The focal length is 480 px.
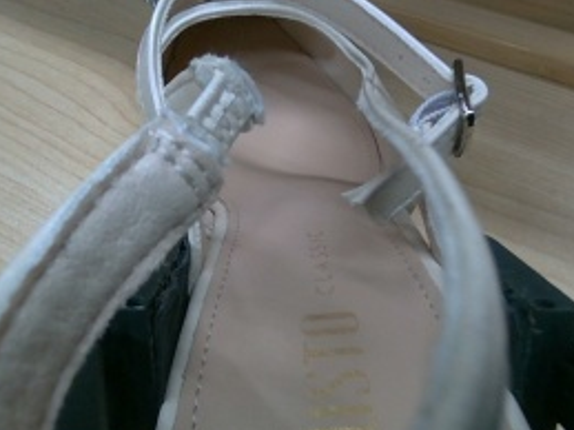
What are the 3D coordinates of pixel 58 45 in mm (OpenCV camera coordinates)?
(-104, -77, 217)

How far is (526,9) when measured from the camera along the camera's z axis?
22.0 centimetres

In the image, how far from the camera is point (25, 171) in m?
0.175

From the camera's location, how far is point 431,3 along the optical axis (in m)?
0.216

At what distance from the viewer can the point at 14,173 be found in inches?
6.87

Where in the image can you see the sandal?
(324, 284)

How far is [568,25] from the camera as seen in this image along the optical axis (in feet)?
0.698

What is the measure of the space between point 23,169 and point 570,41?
22.0 centimetres

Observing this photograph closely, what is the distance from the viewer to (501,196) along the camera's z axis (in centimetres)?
16.4

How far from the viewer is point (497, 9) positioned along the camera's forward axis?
0.221 m

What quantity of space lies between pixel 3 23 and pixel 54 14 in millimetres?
24

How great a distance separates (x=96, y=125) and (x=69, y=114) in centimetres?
1.4

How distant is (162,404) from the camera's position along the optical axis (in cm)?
7.0

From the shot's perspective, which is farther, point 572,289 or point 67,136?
point 67,136

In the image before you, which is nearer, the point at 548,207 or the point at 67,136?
the point at 548,207

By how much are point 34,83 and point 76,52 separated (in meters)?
0.024

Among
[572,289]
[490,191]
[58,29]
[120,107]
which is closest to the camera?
[572,289]

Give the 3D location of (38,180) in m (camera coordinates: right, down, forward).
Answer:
(-0.091, -0.013, 0.173)
